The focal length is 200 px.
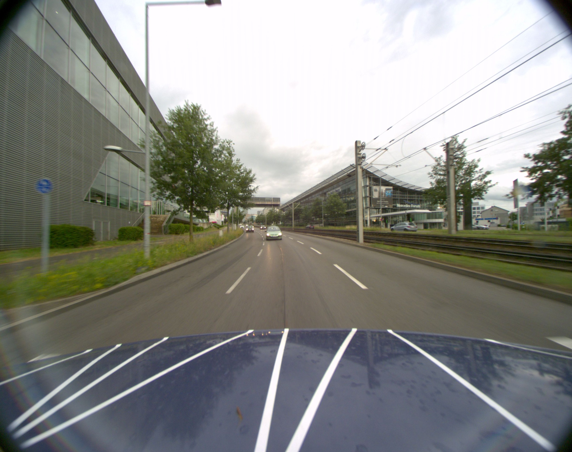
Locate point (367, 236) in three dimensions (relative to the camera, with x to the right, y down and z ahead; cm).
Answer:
(859, 90, 2132)

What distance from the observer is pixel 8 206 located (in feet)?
37.9

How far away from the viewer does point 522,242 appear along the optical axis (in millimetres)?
11016

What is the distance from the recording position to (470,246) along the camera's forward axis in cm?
1137

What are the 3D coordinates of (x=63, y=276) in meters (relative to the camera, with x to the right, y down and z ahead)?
(-6.59, 1.42, 5.93)

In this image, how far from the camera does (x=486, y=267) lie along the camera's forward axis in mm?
6319

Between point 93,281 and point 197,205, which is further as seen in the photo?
point 197,205

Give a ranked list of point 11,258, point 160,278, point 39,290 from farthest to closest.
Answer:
point 11,258 > point 160,278 > point 39,290

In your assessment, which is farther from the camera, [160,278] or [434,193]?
[434,193]

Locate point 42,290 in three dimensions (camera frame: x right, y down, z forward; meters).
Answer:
(-6.24, 1.58, 5.12)

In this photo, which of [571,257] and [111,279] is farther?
[571,257]

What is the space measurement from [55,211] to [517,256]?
27.4 metres

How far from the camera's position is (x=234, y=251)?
1396 centimetres

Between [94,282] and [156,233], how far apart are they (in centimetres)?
2381

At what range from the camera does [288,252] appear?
1242cm

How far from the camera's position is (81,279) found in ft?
18.7

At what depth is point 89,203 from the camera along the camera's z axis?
18.1m

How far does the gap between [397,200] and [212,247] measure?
243 feet

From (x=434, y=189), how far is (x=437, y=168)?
9.39 ft

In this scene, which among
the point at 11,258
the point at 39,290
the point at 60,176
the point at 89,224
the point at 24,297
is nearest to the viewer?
the point at 24,297

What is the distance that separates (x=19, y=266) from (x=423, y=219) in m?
84.8

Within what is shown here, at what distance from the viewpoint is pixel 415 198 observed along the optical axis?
2862 inches

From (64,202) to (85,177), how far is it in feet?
11.0
